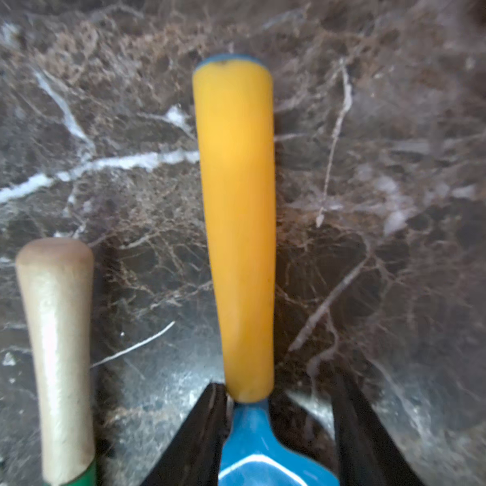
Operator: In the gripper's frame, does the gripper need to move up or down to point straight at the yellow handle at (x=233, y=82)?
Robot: up
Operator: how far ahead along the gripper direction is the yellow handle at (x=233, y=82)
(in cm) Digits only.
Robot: 2.8
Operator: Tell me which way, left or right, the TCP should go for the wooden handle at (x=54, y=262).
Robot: left
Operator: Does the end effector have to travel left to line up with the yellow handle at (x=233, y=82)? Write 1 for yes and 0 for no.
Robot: 1
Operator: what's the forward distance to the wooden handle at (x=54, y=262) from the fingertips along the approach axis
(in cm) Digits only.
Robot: 1.6
